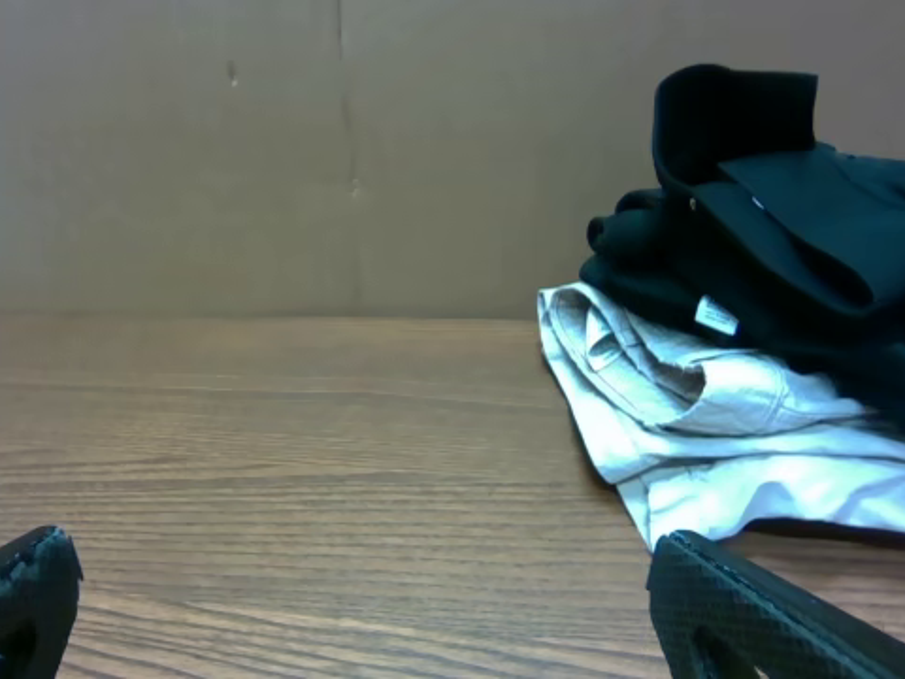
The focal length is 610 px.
How should I move, left or right, to get my gripper in line with the black garment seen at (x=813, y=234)? Right
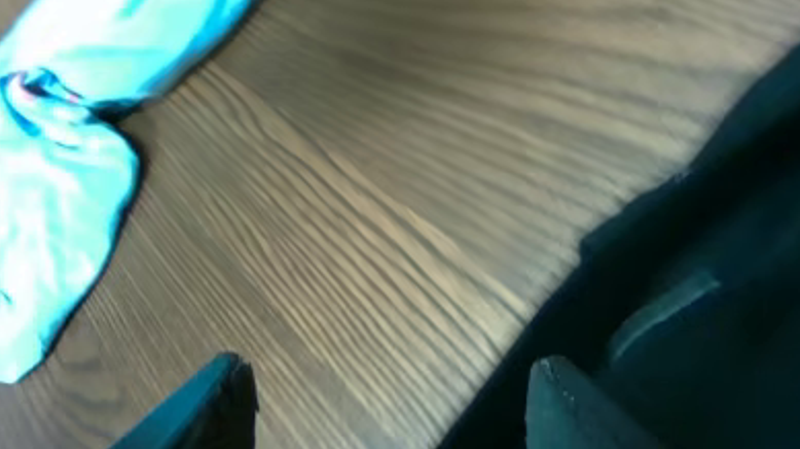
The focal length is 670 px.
How should I move, left or right, to get my gripper in line with the blue cloth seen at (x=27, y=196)? Left
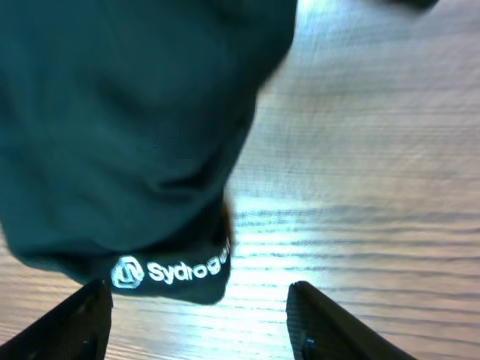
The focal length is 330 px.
How should I move, left or right, to get my gripper in line with the white printed logo seen at (x=126, y=273)? Left
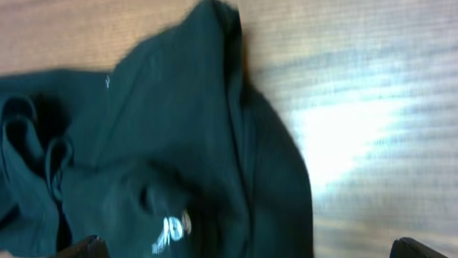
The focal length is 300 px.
How should I move, left or right, to get my gripper in line with the black garment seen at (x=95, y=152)? Left
